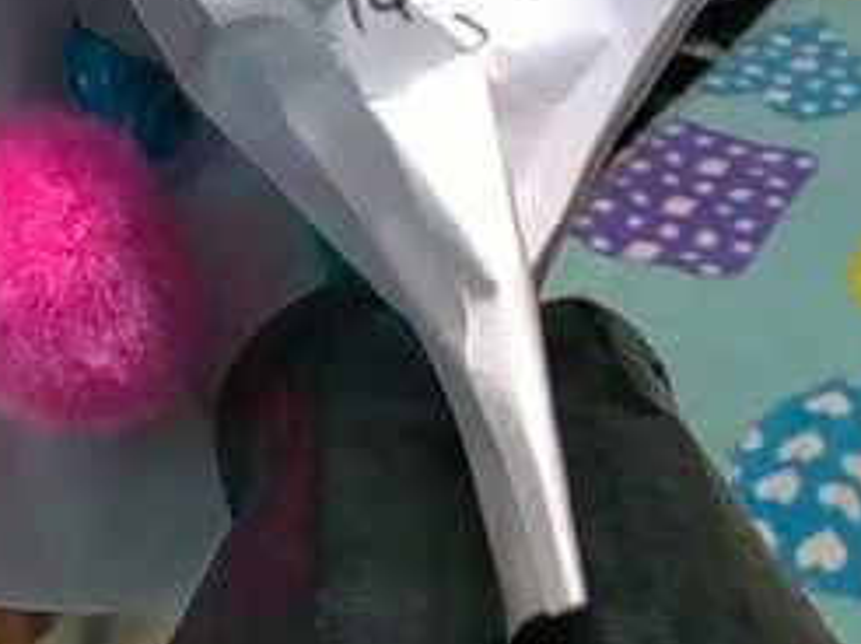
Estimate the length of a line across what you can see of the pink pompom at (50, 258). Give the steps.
Physical span ≈ 2.3 cm
Edges: (50, 106), (50, 428)
Span in the image = 428 − 106 = 322 px
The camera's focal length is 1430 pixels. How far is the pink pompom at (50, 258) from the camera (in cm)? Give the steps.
Depth = focal length × physical span ÷ span in the image = 1430 × 2.3 ÷ 322 = 10.2 cm
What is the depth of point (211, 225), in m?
0.103
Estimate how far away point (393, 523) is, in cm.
6.4
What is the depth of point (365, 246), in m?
0.076
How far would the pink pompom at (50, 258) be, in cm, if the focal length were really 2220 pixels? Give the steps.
Depth = focal length × physical span ÷ span in the image = 2220 × 2.3 ÷ 322 = 15.9 cm
